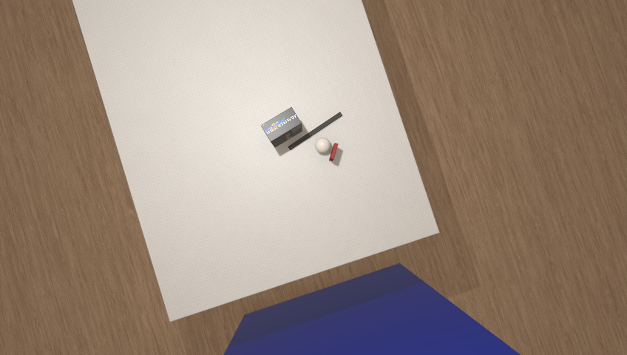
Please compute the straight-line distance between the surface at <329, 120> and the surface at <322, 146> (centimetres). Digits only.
8.0
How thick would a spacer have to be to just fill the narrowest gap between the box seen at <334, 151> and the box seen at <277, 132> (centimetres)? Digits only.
8.8
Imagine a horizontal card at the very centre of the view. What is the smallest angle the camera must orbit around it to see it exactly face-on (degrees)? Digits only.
3
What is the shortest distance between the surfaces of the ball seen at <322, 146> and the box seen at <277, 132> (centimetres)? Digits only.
4.5
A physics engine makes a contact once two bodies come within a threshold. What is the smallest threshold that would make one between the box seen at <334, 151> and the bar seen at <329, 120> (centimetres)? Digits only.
5.2
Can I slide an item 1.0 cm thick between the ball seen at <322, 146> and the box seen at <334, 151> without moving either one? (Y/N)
N.
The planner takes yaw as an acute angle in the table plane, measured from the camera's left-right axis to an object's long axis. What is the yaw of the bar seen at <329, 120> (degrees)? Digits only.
34
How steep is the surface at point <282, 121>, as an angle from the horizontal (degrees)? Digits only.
0
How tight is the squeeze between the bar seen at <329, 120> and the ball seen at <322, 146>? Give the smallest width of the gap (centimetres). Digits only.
2.0
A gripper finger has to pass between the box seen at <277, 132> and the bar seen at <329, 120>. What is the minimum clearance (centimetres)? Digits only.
1.3
